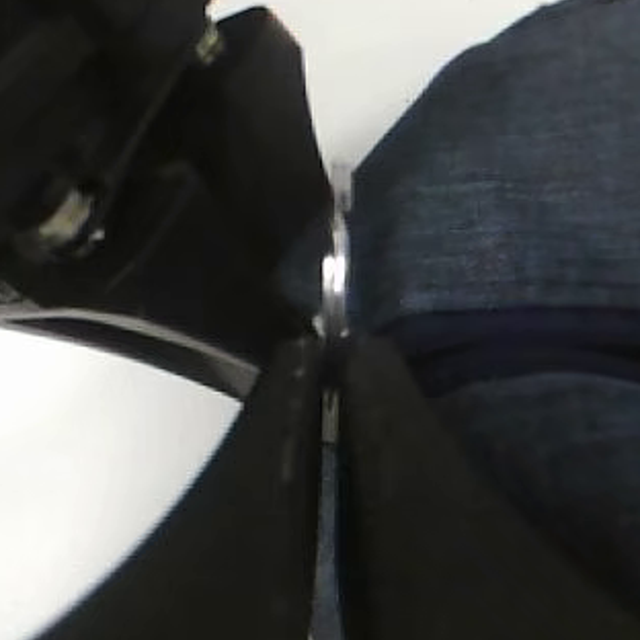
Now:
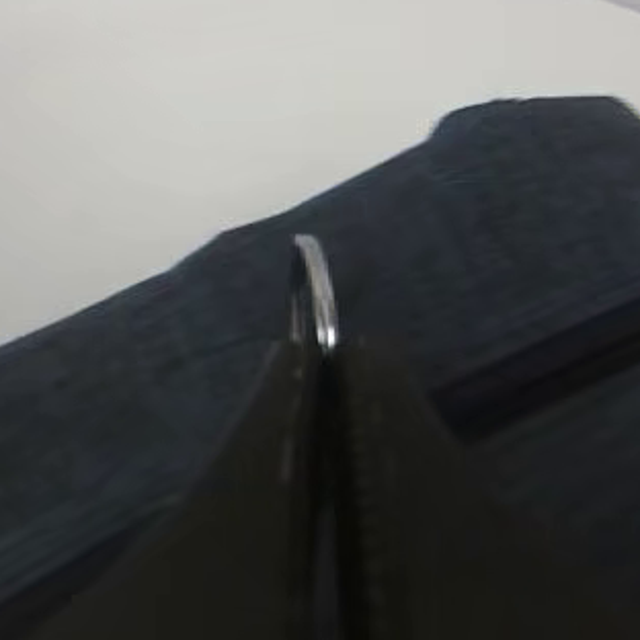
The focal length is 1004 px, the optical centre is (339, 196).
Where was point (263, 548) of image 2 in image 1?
on the gripper
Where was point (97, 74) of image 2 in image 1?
out of view
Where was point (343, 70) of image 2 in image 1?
out of view
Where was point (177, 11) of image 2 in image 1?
out of view
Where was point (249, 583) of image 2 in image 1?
on the gripper
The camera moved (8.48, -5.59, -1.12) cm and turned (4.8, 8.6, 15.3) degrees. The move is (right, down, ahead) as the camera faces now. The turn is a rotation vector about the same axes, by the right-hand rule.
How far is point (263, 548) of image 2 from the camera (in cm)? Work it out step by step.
Match in image 1: it moves with the camera, so can't triangulate
Estimated depth ≈ 7.6 cm
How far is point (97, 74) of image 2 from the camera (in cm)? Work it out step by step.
Match in image 1: out of view, so can't triangulate
Estimated depth ≈ 51.2 cm
